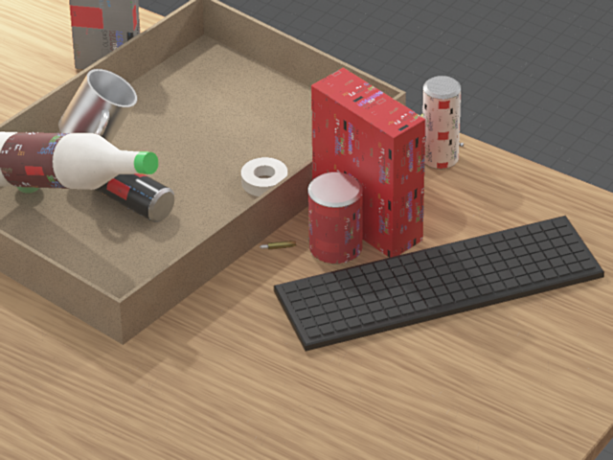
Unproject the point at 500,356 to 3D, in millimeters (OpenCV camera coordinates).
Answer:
(256, 167, 3310)

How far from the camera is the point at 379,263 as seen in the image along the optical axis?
343.2cm

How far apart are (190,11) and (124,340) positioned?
0.690 m

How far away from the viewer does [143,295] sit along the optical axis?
10.904 ft

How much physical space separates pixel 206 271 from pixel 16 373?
0.998 ft

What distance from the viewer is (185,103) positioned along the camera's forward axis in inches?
147.25

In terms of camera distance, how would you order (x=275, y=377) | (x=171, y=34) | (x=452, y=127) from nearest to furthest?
(x=275, y=377)
(x=452, y=127)
(x=171, y=34)

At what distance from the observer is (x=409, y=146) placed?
336.1 cm

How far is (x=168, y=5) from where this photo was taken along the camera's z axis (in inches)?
218.65

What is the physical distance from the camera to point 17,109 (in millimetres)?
3739

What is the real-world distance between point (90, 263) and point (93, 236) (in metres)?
0.058

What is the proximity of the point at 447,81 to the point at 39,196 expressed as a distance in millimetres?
604

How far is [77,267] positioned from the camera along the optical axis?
345.3cm

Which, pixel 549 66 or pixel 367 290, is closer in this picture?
pixel 367 290

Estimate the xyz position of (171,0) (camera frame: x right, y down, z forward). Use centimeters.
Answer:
(-29.9, -51.0, 556.8)

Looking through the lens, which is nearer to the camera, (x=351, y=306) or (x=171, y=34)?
(x=351, y=306)

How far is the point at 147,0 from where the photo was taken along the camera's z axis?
556.9 cm
